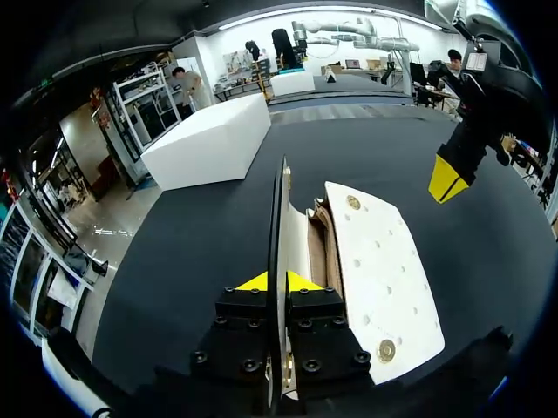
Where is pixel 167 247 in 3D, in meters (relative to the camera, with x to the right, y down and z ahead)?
(-0.235, 0.086, 0.335)

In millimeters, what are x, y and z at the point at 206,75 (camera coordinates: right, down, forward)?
(-1889, -3445, 3626)

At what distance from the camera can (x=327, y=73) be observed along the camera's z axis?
151.5 cm

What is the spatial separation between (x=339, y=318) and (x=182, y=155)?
0.485 metres

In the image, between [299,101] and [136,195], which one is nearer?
[299,101]

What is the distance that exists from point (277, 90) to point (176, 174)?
120.3 cm

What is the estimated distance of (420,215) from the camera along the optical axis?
25.8 cm

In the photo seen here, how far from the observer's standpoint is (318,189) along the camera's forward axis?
1.198ft

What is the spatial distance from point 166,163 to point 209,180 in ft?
0.471

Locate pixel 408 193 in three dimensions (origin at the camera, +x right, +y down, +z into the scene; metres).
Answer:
(0.258, -0.027, 0.301)

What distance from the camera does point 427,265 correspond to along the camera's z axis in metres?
0.195

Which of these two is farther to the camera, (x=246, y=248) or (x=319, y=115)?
(x=319, y=115)

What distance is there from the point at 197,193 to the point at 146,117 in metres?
3.815

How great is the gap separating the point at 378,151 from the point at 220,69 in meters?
5.350

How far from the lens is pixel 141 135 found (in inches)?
106.89

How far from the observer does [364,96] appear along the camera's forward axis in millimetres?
942

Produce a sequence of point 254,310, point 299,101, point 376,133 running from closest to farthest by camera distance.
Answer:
point 254,310 → point 376,133 → point 299,101

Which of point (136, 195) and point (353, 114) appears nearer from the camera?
point (353, 114)

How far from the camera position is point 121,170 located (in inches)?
106.96

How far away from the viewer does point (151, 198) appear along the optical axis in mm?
2411

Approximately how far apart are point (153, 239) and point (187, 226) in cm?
10.6

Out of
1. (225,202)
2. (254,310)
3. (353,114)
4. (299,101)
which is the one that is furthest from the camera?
(299,101)

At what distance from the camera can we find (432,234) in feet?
0.738
